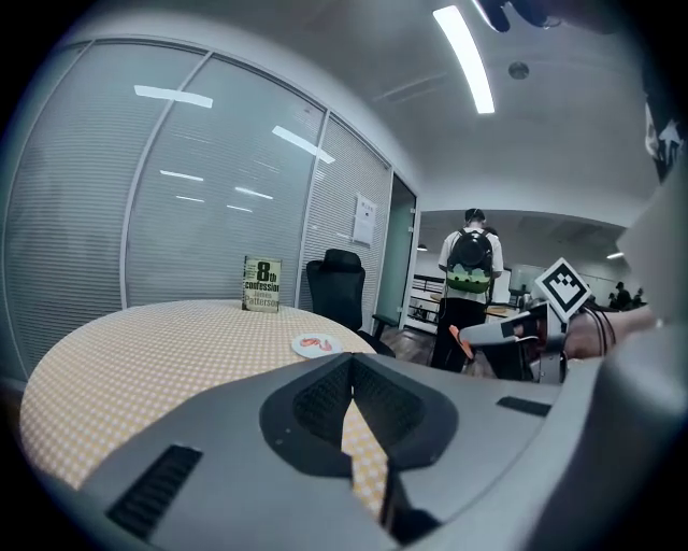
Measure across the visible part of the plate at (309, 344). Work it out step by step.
Physical size ~ 15.3 cm
Edge pixels: (291, 345), (341, 345)
Size in pixels = 341 - 291 = 50 px
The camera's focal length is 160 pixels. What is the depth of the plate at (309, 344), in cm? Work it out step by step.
Distance = focal length * physical size / size in pixels = 160 * 15.3 / 50 = 49.0 cm
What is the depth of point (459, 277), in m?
1.07
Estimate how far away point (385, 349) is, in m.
1.05
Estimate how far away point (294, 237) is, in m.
1.10
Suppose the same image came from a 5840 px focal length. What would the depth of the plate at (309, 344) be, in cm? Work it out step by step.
Distance = focal length * physical size / size in pixels = 5840 * 15.3 / 50 = 1787.0 cm
